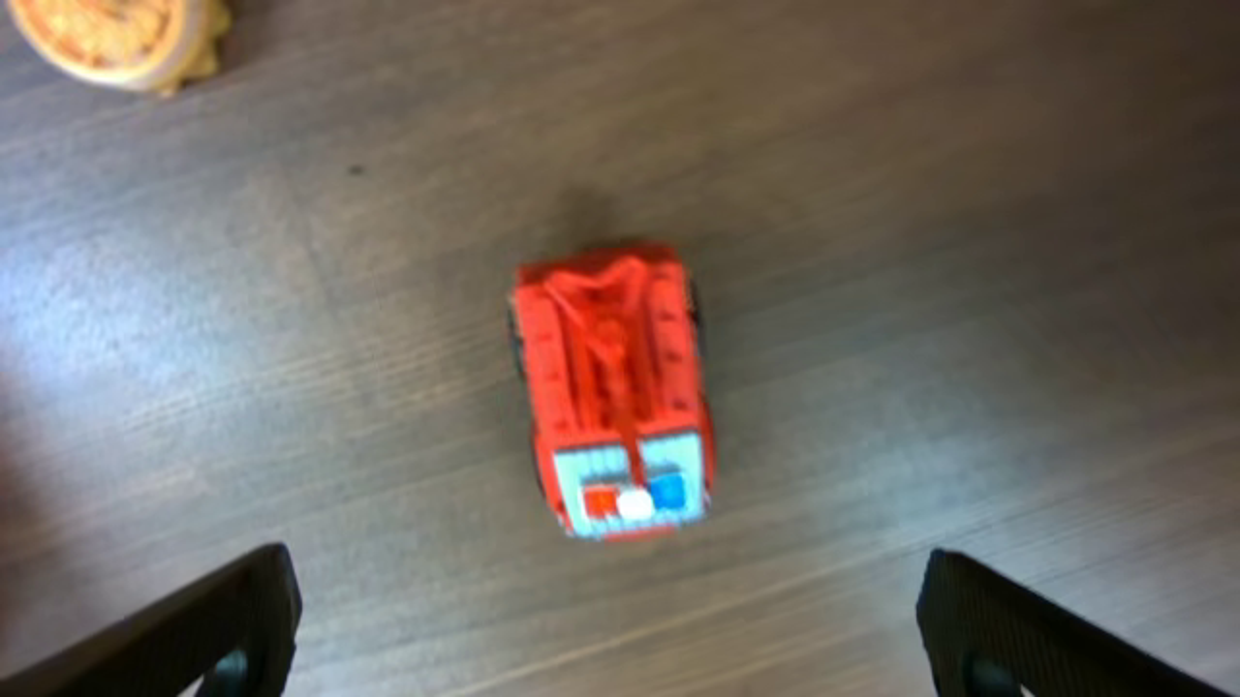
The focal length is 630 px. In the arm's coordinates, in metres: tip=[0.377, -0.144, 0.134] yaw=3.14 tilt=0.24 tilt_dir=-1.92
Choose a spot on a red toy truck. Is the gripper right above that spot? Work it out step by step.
Red toy truck: at (605, 303)
Going straight down, the gripper lands at: (592, 421)
Gap right in the image: about 0.004 m
Gap up in the image: about 0.032 m
Image right, in the arm's axes = (cos(yaw), sin(yaw)) = (cos(3.14), sin(3.14)) = (-1.000, 0.002)
Image up, in the arm's axes = (-sin(yaw), cos(yaw)) = (-0.002, -1.000)
Move = gap right * image right + gap up * image up = 0.004 * (-1.000, 0.002) + 0.032 * (-0.002, -1.000) = (-0.004, -0.032) m
Target = tip + move = (0.377, -0.144) + (-0.004, -0.032) = (0.373, -0.176) m
Distance to move = sqrt((-0.004)^2 + (-0.032)^2) = 0.032 m
Lined up (within 0.02 m)? 0.032 >= 0.02, so no
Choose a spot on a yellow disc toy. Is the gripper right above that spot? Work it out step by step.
Yellow disc toy: at (130, 45)
Going straight down, the gripper lands at: (592, 421)
Gap right in the image: about -0.135 m
Gap up in the image: about 0.103 m
Image right, in the arm's axes = (cos(yaw), sin(yaw)) = (cos(3.14), sin(3.14)) = (-1.000, 0.002)
Image up, in the arm's axes = (-sin(yaw), cos(yaw)) = (-0.002, -1.000)
Move = gap right * image right + gap up * image up = -0.135 * (-1.000, 0.002) + 0.103 * (-0.002, -1.000) = (0.135, -0.103) m
Target = tip + move = (0.377, -0.144) + (0.135, -0.103) = (0.512, -0.247) m
Distance to move = sqrt(0.135^2 + (-0.103)^2) = 0.170 m
Lined up (within 0.02 m)? 0.170 >= 0.02, so no
